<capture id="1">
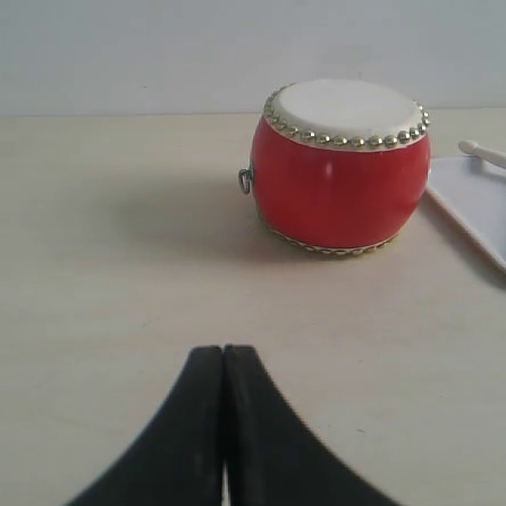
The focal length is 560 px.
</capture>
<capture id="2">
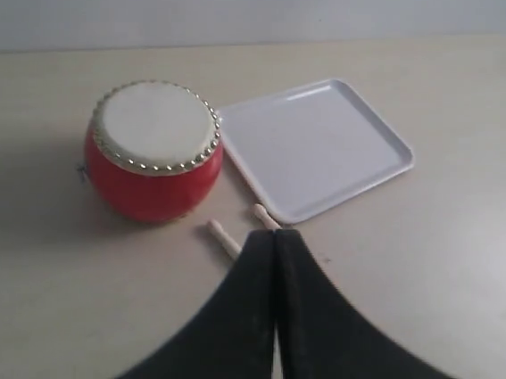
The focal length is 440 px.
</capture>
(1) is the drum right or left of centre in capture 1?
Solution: Right
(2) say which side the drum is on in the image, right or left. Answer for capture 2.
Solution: Left
